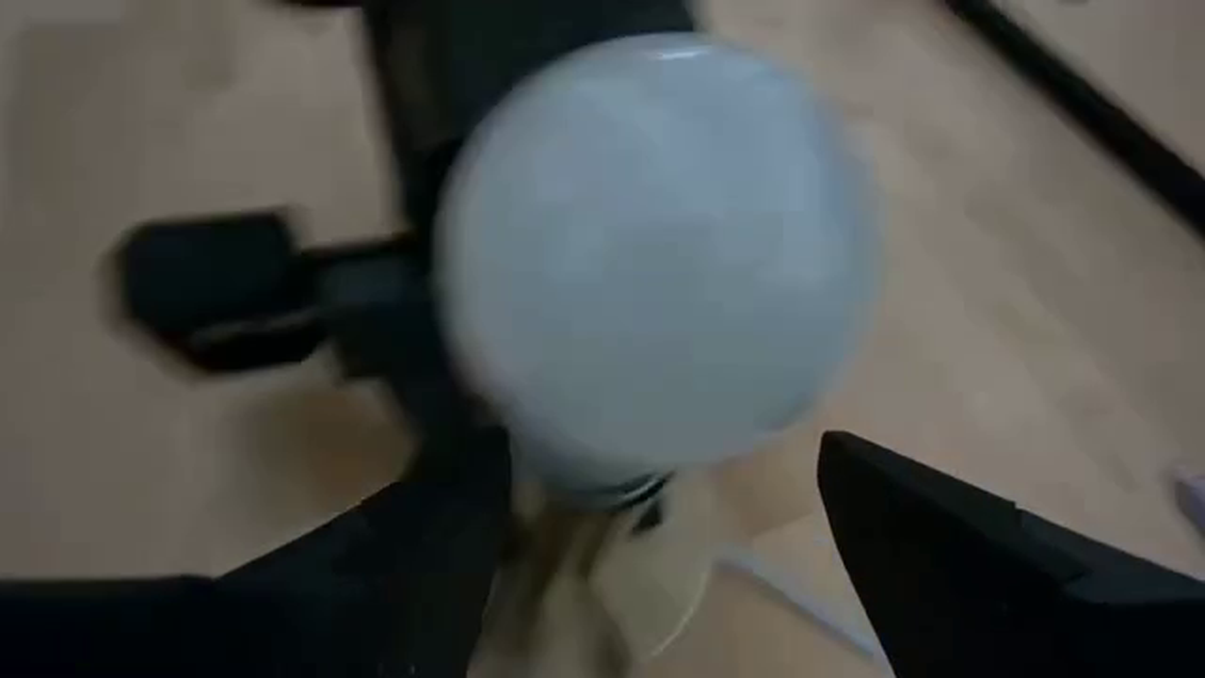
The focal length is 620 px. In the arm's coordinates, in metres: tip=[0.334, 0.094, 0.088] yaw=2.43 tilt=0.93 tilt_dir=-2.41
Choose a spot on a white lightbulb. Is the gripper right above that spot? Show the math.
White lightbulb: at (659, 238)
Spot straight below the gripper: (663, 446)
Offset right in the image: about -0.012 m
Offset up in the image: about 0.007 m
Image right, in the arm's axes = (cos(yaw), sin(yaw)) = (cos(2.43), sin(2.43)) = (-0.757, 0.653)
Image up, in the arm's axes = (-sin(yaw), cos(yaw)) = (-0.653, -0.757)
Move = offset right * image right + offset up * image up = -0.012 * (-0.757, 0.653) + 0.007 * (-0.653, -0.757) = (0.005, -0.013) m
Target = tip + move = (0.334, 0.094) + (0.005, -0.013) = (0.339, 0.081) m
Distance to move = sqrt(0.005^2 + (-0.013)^2) = 0.014 m
Lined up (within 0.02 m)? 0.014 < 0.02, so yes
